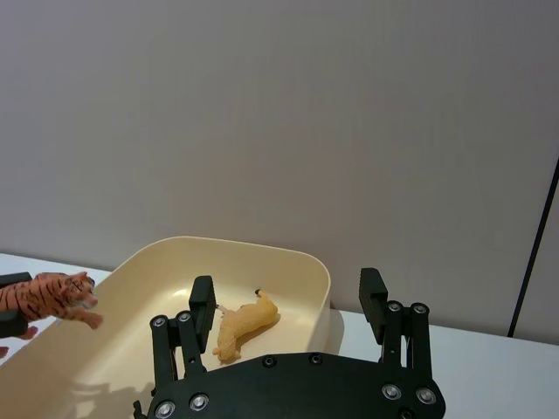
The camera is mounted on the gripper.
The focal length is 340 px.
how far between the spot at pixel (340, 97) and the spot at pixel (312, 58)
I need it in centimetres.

3.9 centimeters

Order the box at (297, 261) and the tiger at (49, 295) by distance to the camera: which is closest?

the tiger

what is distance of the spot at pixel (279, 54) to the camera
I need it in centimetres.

28.6 centimeters

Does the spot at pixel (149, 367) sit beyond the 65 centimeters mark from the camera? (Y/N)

N

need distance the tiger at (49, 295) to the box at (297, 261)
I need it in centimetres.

22.8 centimeters

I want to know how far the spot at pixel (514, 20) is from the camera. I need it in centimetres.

22.6 centimeters

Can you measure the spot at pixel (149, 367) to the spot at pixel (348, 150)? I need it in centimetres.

30.5 centimeters

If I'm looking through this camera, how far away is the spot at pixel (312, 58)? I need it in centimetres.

27.9 centimeters

